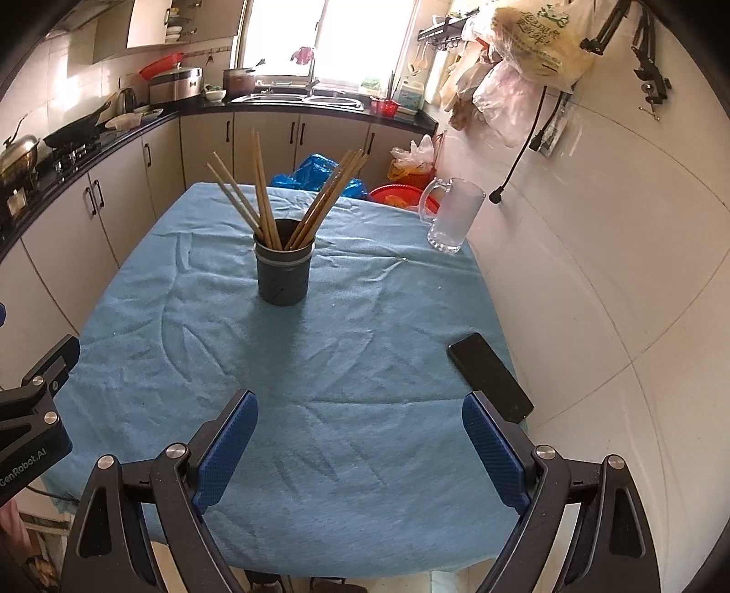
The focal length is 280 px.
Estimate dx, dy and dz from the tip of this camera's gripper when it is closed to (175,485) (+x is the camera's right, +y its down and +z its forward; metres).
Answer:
(-0.053, 0.012, -0.074)

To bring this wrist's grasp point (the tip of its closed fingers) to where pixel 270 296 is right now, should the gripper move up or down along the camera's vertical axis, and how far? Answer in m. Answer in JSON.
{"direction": "up", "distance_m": 0.063}

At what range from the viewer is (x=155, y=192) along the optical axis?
109.9 cm

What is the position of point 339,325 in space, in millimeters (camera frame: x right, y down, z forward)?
(-29, 14, 401)

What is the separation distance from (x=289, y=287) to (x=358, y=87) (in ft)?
6.195

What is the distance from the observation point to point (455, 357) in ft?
1.317

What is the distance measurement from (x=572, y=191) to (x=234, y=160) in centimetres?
161.4

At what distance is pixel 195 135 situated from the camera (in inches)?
45.44

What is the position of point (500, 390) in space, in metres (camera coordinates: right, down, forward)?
(0.211, 0.113, 0.373)

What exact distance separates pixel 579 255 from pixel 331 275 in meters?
0.483

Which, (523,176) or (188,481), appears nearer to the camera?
(188,481)

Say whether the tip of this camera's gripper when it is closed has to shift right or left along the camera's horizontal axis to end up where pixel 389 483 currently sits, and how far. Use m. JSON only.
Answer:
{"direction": "right", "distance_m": 0.032}

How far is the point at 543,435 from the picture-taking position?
0.452m

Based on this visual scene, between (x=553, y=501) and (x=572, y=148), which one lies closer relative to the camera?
(x=553, y=501)

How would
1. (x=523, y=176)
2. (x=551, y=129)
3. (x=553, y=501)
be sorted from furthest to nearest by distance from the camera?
(x=523, y=176), (x=551, y=129), (x=553, y=501)

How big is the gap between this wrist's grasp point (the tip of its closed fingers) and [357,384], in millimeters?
225

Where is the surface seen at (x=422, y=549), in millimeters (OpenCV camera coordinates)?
(70, 260, 224)

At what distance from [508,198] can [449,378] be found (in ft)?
1.876

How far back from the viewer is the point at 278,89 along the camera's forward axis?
1384mm

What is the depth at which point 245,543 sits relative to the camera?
19.4cm

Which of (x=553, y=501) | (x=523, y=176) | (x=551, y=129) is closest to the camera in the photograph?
(x=553, y=501)

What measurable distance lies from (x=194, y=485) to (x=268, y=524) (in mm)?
228

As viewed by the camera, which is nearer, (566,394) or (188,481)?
(188,481)

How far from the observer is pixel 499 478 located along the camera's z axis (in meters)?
0.078

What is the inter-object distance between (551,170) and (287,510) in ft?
2.584

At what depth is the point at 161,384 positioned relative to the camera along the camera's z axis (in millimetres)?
279

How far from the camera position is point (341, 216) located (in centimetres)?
58.4
